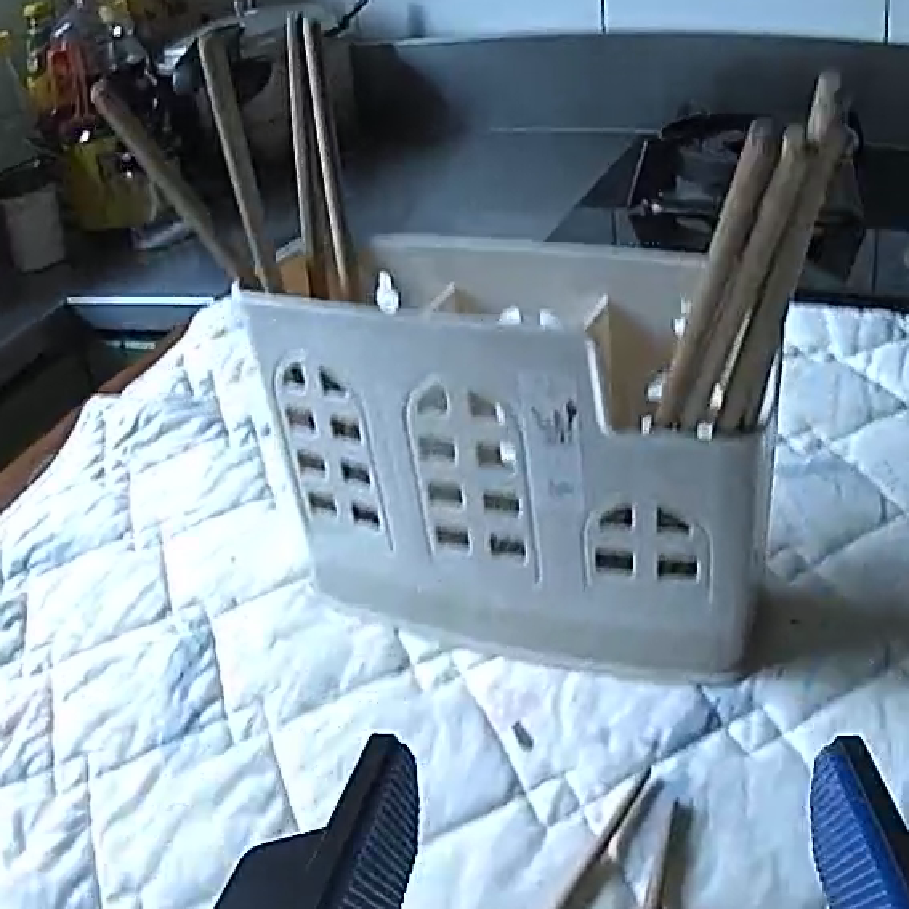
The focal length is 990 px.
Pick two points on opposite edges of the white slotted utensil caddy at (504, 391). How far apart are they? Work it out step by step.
True size: about 15.4 cm
Edge pixels: (483, 646), (517, 242)
Size in the image = sqrt((517 - 483)^2 + (646 - 242)^2) = 405 px
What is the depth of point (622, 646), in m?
0.363
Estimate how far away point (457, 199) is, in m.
0.907
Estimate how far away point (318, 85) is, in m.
0.348
